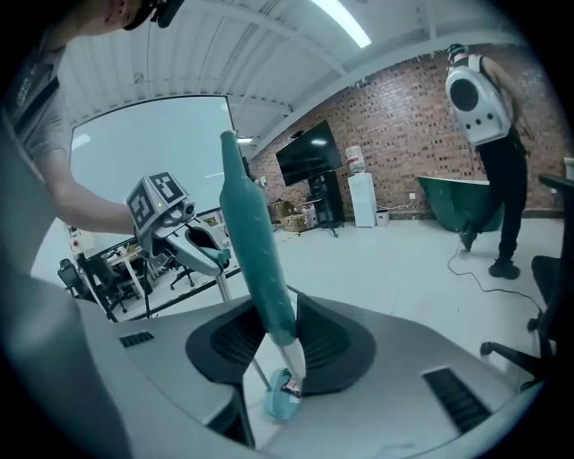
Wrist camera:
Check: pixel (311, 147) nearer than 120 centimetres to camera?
no
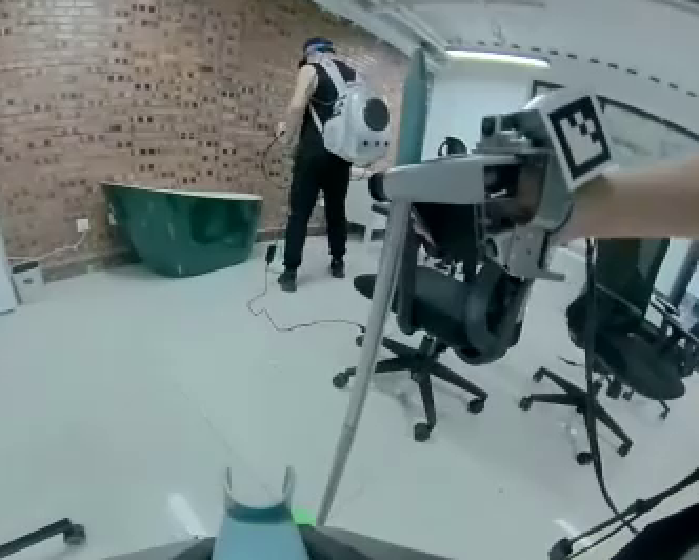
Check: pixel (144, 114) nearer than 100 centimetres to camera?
no
